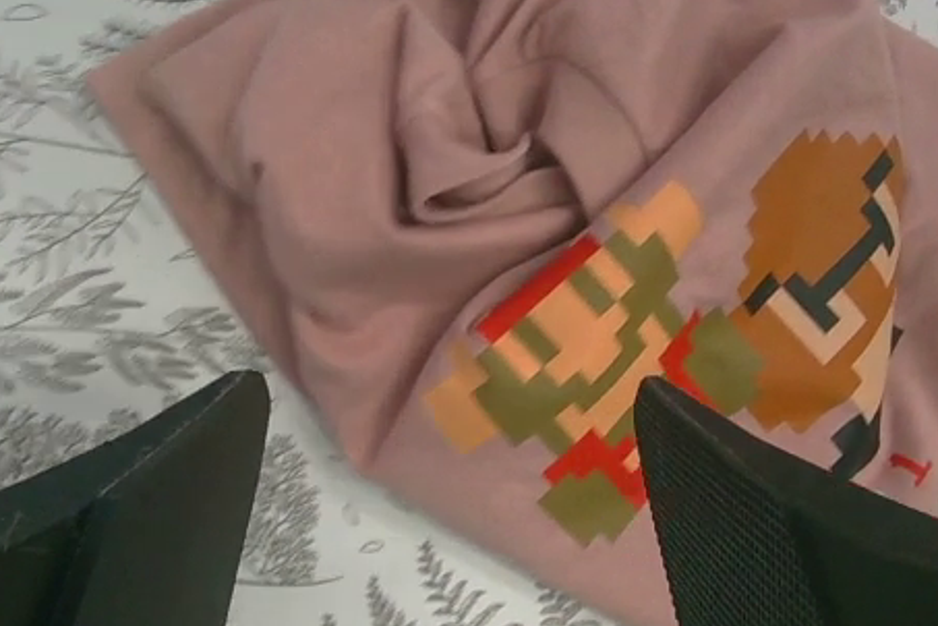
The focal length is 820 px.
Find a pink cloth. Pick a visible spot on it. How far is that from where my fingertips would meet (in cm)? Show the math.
Where the fingertips would meet: pixel (444, 394), depth ~ 14.9 cm
Pink cloth: pixel (572, 127), depth ~ 23.6 cm
Forward = object depth - fingertip depth = 23.6 - 14.9 = 8.7 cm
Right of the fingertips ~ 3.6 cm
Down from the fingertips ~ -6.7 cm
Total distance = sqrt(forward**2 + right**2 + down**2) = sqrt(8.7**2 + 3.6**2 + (-6.7)**2) = 11.6 cm
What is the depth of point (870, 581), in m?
0.07
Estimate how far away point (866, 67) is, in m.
0.24
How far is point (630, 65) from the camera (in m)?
0.23
